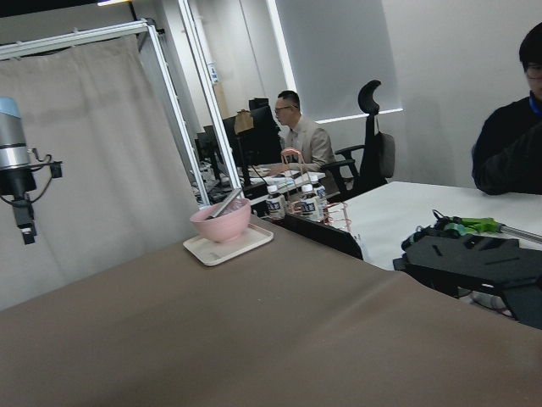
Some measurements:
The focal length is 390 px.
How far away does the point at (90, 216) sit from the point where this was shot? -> 182.8 cm
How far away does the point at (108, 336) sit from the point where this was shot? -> 85.0 cm
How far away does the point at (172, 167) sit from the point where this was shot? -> 194.9 cm
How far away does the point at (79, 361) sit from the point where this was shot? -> 78.2 cm
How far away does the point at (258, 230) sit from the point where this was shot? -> 123.9 cm
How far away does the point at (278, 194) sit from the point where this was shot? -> 133.4 cm
